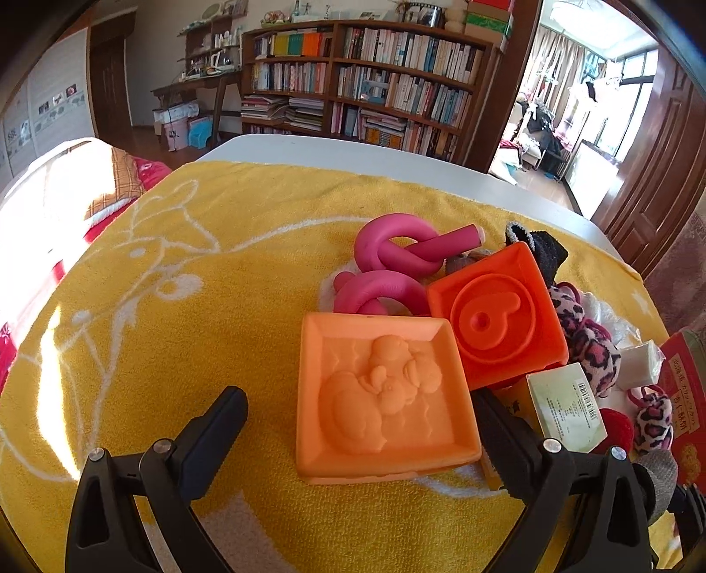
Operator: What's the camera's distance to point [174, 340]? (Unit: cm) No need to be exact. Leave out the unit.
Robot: 13
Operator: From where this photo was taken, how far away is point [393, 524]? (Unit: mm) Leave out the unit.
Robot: 90
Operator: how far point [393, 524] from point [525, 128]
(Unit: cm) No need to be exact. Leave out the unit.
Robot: 451
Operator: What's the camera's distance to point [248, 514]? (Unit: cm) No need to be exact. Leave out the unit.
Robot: 8
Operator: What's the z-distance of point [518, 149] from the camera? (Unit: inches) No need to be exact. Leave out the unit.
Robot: 89
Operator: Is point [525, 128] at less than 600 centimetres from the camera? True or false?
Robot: true
